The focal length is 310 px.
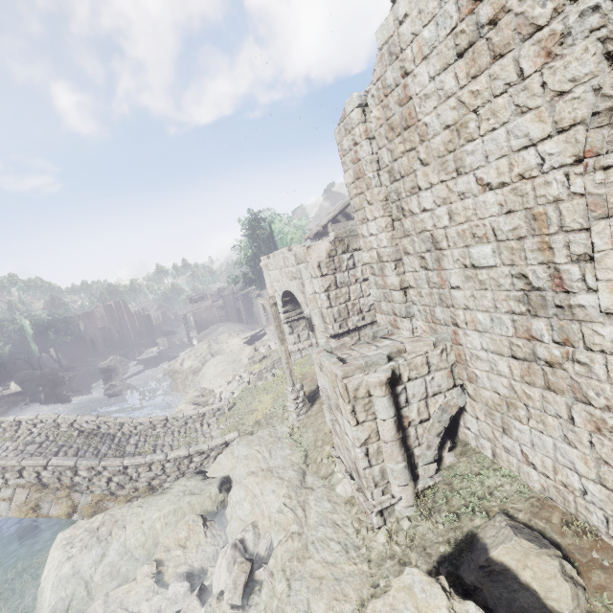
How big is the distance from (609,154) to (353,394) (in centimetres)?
510

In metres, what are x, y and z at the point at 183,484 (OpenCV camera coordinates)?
(-4.36, 6.30, 10.86)

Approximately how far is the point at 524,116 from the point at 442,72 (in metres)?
1.75

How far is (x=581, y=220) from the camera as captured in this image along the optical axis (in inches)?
154

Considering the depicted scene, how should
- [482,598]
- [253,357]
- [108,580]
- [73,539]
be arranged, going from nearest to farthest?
[482,598] < [108,580] < [73,539] < [253,357]

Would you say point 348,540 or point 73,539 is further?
point 73,539

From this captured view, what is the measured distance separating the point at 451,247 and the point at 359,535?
6.51m

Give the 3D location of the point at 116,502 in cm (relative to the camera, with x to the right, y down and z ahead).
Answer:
(-669, 689, 1079)

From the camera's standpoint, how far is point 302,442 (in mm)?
10656

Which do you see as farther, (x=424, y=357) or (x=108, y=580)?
(x=108, y=580)

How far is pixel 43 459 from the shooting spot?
1008cm

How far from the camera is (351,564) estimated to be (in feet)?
20.5

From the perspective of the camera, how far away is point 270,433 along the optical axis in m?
12.0

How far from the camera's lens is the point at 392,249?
7.38 m

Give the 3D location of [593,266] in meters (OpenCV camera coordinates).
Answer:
(3.69, -0.51, 3.95)

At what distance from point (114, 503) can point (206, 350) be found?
19.3 meters

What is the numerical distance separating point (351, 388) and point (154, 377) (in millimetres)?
40723

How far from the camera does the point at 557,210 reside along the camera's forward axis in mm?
4137

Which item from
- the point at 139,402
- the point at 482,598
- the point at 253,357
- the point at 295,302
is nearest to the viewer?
the point at 482,598

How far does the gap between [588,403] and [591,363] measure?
25.0 inches

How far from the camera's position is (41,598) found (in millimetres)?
8742

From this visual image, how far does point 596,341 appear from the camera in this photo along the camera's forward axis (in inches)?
163

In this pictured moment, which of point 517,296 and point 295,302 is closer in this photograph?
point 517,296
